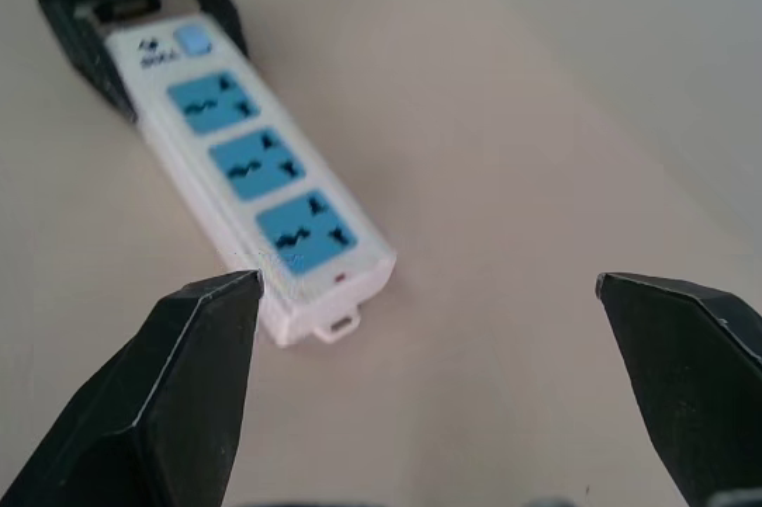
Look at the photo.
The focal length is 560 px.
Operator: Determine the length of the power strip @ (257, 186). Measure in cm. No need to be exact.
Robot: 18
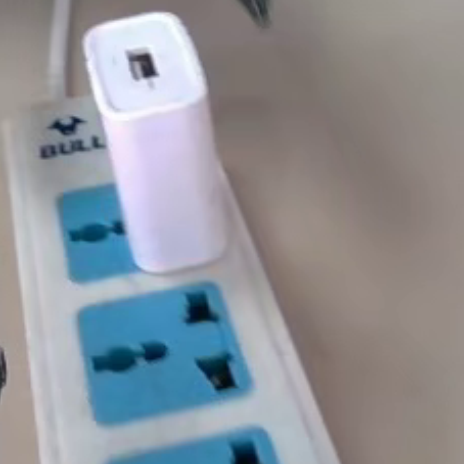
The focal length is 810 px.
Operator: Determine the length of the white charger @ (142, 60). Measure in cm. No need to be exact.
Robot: 6
